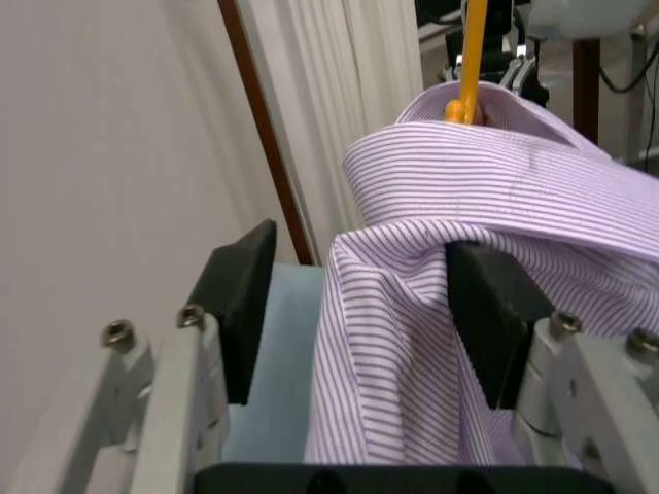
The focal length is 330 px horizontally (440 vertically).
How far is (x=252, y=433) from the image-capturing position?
57.4cm

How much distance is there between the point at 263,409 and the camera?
60.7cm

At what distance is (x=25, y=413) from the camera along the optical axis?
0.367 m

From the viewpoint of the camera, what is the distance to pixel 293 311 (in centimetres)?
75.3

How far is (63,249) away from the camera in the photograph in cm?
42.2

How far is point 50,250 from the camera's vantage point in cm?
40.9

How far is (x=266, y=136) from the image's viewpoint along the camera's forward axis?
3.091 feet

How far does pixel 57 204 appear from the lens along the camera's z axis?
0.423m

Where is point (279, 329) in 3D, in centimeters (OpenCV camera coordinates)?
(-10.0, 13.0, 70.7)

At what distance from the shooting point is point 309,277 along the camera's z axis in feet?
2.695
